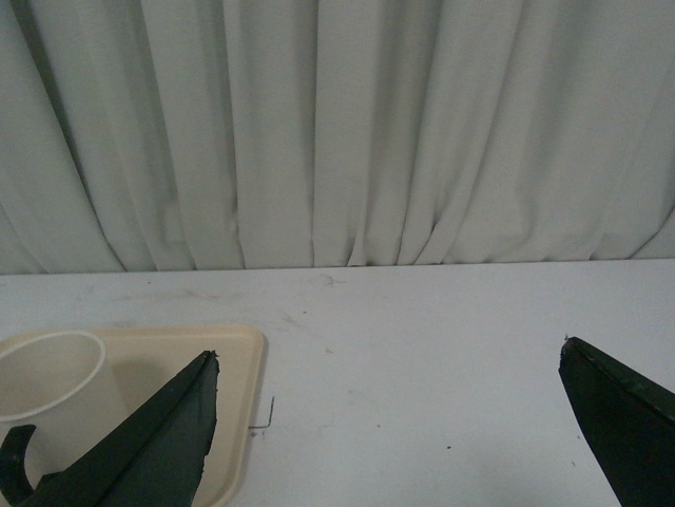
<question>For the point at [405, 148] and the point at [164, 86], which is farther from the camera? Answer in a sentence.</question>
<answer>The point at [405, 148] is further away.</answer>
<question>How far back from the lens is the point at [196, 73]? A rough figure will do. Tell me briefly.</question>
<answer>Close to 45 cm.</answer>
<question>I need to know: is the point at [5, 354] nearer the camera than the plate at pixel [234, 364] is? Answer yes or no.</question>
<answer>yes</answer>
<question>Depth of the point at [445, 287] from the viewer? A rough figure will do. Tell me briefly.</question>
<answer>Roughly 59 cm from the viewpoint.</answer>
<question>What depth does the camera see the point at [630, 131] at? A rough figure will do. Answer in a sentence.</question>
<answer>I'd estimate 51 cm.</answer>
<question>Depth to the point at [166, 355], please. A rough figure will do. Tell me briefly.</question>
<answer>Roughly 48 cm from the viewpoint.</answer>
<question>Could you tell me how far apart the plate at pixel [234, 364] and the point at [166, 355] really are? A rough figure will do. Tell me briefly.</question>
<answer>Roughly 8 cm.</answer>
